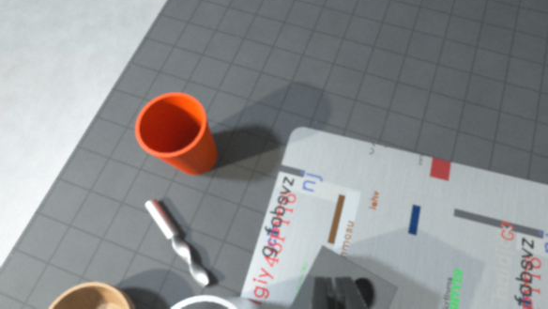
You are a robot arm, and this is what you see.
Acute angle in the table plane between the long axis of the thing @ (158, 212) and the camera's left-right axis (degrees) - 52 deg
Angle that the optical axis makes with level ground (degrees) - 69 deg
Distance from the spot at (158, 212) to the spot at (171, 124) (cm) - 9.3 centimetres
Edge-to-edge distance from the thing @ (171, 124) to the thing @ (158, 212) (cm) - 4.0 centimetres
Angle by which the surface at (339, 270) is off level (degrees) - 0 deg
